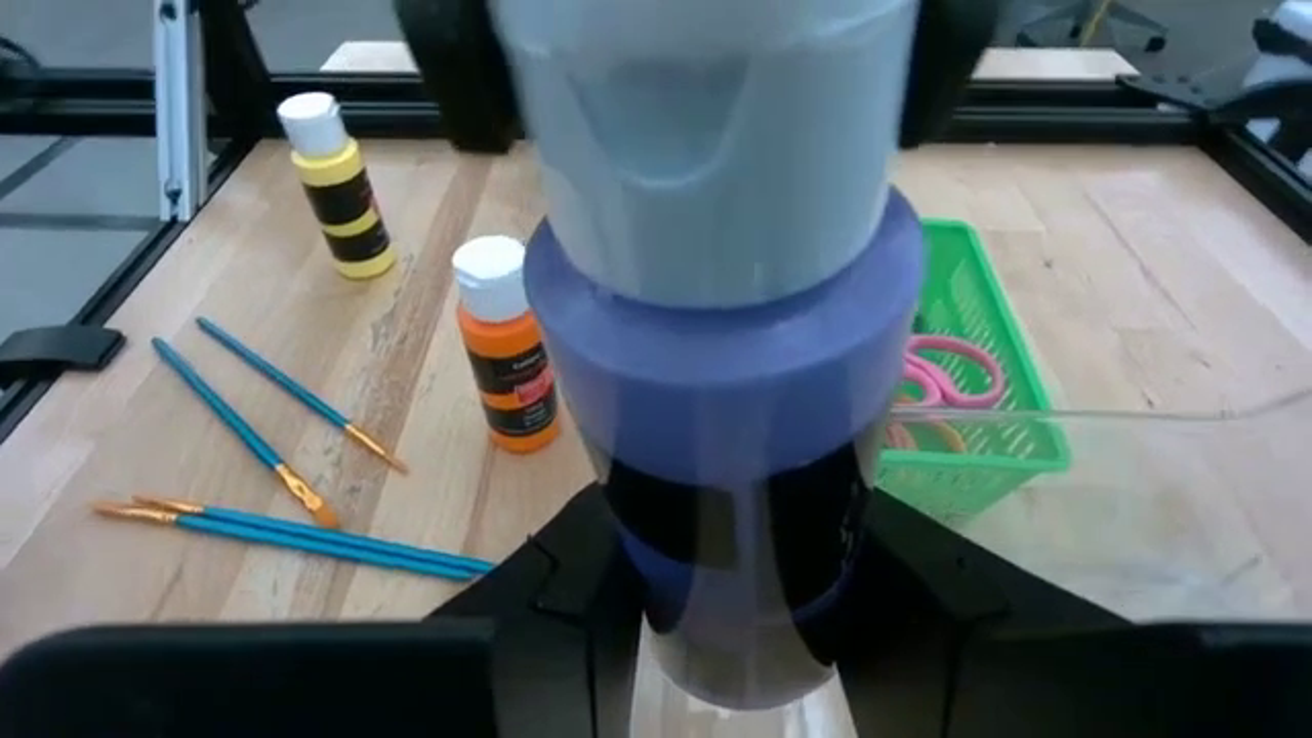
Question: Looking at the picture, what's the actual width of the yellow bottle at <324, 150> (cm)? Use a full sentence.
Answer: The width across the yellow bottle at <324, 150> works out to 3.2 cm.

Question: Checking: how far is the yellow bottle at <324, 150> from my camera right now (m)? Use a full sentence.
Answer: In this image, the depth of the yellow bottle at <324, 150> is roughly 0.337 m.

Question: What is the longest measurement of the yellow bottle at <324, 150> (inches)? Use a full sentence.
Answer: The estimated length of the yellow bottle at <324, 150> is 4.0 in.

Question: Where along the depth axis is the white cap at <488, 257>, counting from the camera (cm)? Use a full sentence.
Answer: The range from the camera to the white cap at <488, 257> is 24.4 cm.

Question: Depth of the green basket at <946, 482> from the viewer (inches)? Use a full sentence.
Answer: The z-distance from the camera to the green basket at <946, 482> is 10.0 in.

